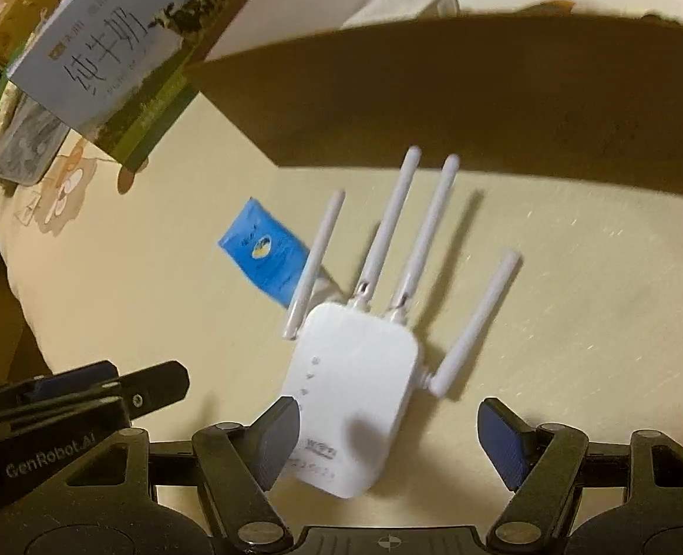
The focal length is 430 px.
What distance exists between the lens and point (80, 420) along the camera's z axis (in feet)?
0.39

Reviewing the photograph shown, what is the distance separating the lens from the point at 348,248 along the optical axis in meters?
0.28

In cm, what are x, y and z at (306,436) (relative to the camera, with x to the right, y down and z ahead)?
(-1.7, 7.3, 19.5)

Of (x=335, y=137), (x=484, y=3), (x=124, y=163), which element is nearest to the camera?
(x=335, y=137)

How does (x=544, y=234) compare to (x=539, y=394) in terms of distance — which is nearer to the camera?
(x=539, y=394)

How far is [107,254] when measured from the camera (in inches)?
16.97

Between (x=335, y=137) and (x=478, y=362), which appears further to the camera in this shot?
(x=335, y=137)

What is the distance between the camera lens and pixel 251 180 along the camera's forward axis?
35.2 cm

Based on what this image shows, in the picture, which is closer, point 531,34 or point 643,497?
point 643,497

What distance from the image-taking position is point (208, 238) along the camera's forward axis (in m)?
0.35

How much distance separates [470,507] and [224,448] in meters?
0.15

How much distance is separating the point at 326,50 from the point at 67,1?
13.97 inches

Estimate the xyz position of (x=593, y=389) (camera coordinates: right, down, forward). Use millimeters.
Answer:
(119, 53, 179)

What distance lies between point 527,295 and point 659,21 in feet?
0.49

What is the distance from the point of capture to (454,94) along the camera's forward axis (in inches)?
7.68

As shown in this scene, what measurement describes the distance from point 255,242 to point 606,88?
0.806ft

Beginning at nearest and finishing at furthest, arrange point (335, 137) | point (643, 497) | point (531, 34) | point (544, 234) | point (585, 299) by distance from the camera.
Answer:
point (643, 497)
point (531, 34)
point (585, 299)
point (544, 234)
point (335, 137)

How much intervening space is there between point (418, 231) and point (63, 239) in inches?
19.95

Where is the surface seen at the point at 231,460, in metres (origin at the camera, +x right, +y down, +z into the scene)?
(-0.022, 0.035, 0.079)

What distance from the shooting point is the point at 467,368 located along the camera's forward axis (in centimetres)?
21.4

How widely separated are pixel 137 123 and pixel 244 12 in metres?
0.23

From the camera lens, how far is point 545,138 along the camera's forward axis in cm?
19.9

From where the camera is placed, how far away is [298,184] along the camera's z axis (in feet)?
1.06
